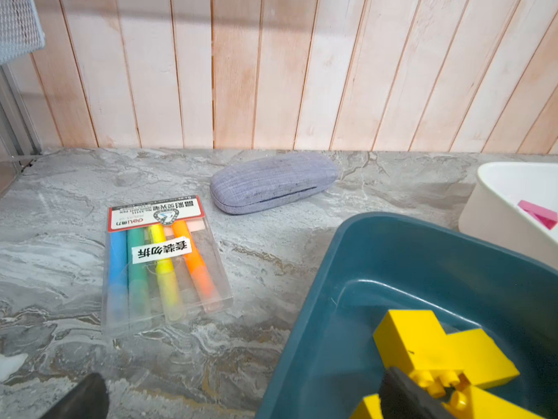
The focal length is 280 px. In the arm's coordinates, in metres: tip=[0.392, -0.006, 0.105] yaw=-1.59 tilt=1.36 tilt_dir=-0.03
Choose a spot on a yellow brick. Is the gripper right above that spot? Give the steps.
Yellow brick: at (488, 368)
Going straight down, the gripper lands: below the image
Error right in the image ~ 0.166 m
Error up in the image ~ 0.043 m
Image right, in the arm's axes = (cos(yaw), sin(yaw)) = (cos(-1.59), sin(-1.59)) = (-0.019, -1.000)
Image up, in the arm's axes = (-sin(yaw), cos(yaw)) = (1.000, -0.019)
Move = error right * image right + error up * image up = 0.166 * (-0.019, -1.000) + 0.043 * (1.000, -0.019) = (0.040, -0.167) m
Goal = tip + move = (0.392, -0.006) + (0.040, -0.167) = (0.432, -0.173) m
Length of the move = sqrt(0.040**2 + (-0.167)**2) = 0.172 m
Lined up (within 0.02 m)? 0.172 >= 0.02, so no
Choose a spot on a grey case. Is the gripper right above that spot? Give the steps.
Grey case: at (252, 186)
Going straight down, the gripper lands: below the image
Error right in the image ~ 0.017 m
Error up in the image ~ 0.214 m
Image right, in the arm's axes = (cos(yaw), sin(yaw)) = (cos(-1.59), sin(-1.59)) = (-0.019, -1.000)
Image up, in the arm's axes = (-sin(yaw), cos(yaw)) = (1.000, -0.019)
Move = error right * image right + error up * image up = 0.017 * (-0.019, -1.000) + 0.214 * (1.000, -0.019) = (0.214, -0.021) m
Goal = tip + move = (0.392, -0.006) + (0.214, -0.021) = (0.606, -0.027) m
Length of the move = sqrt(0.214**2 + (-0.021)**2) = 0.215 m
Lined up (within 0.02 m)? 0.215 >= 0.02, so no
